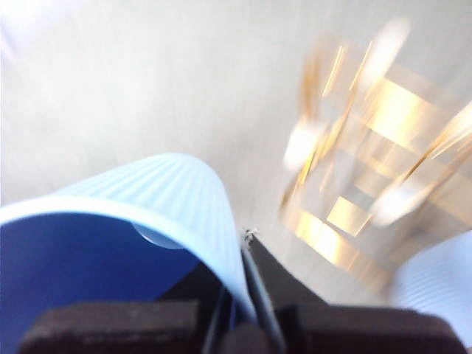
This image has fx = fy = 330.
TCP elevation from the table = 25 cm
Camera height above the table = 38 cm
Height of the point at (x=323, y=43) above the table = 0 cm
